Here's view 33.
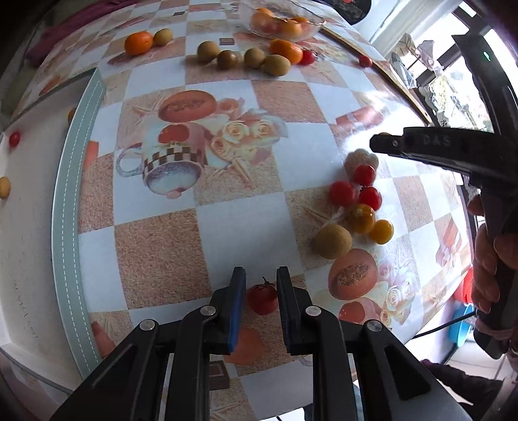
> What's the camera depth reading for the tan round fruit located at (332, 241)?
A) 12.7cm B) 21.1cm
A
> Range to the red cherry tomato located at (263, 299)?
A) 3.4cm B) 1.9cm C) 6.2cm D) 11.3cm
D
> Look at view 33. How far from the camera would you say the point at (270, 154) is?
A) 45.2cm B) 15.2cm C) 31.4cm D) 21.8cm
B
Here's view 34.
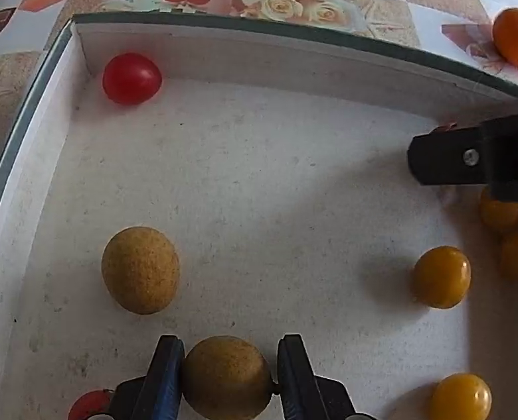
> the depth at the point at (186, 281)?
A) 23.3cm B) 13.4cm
B
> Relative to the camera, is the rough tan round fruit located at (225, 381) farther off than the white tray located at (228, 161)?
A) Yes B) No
B
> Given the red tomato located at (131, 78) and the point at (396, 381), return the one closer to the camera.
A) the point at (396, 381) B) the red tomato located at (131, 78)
A
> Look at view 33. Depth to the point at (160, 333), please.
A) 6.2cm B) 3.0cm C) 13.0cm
A
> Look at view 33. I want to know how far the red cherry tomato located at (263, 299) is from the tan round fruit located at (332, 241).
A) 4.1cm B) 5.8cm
B
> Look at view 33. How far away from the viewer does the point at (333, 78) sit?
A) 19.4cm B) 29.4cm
A
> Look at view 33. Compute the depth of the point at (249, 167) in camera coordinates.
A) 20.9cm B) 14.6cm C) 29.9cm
B
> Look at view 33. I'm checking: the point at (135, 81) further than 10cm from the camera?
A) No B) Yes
B
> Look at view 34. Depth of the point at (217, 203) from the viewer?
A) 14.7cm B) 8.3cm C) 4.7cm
A
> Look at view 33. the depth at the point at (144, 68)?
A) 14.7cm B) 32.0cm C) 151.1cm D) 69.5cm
A
